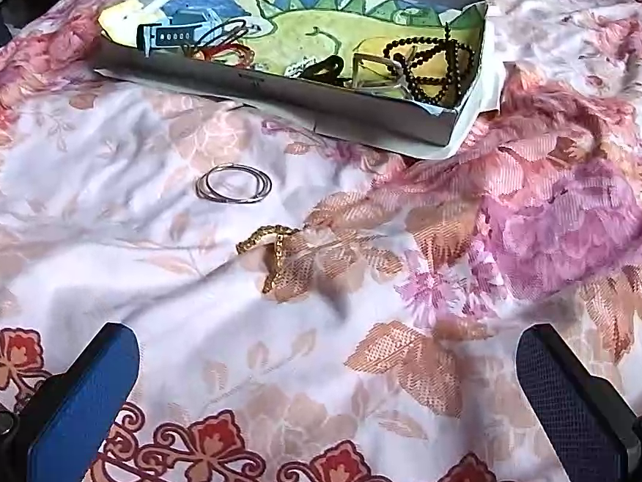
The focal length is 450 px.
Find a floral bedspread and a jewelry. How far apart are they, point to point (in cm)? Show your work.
Floral bedspread: pixel (326, 466), depth ≈ 15.0 cm
Jewelry: pixel (204, 188), depth ≈ 29.0 cm
Offset across the image ≈ 13.4 cm
Depth offset = 29.0 − 15.0 = 14.0 cm
Straight-line distance = √(offset across the image² + depth offset²) = √(13.4² + 14.0²) = 19.4 cm
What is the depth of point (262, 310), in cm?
18.4
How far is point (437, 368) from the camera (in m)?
0.185
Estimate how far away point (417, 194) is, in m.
0.272
